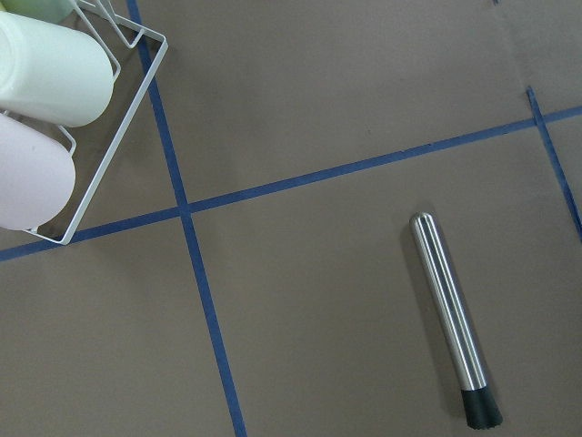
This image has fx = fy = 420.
The range from the camera to pixel (395,99) is 45.5cm.
The estimated depth of pixel (541,62) from the camera is 48.4cm.
Seen from the camera, pixel (519,176) lies at a depth of 45.9cm.
